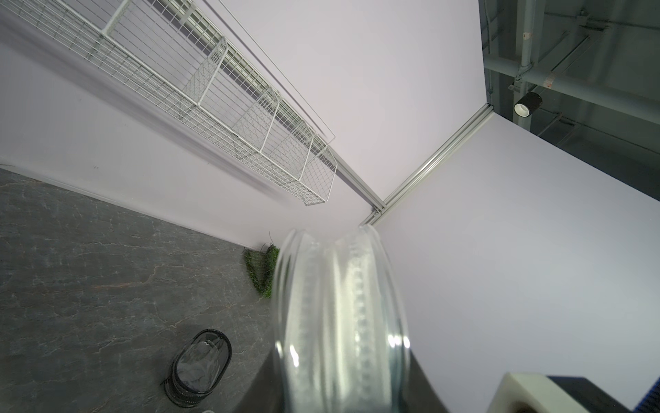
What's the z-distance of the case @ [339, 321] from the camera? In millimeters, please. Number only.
66
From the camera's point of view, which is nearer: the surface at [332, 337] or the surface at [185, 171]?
surface at [332, 337]
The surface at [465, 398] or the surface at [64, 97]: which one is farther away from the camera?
surface at [465, 398]
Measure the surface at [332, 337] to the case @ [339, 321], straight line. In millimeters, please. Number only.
4
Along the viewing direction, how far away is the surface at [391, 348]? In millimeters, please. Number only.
66
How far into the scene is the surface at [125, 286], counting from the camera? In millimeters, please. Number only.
398
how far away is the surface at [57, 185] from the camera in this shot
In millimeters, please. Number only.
426
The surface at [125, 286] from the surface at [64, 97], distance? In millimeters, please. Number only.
320
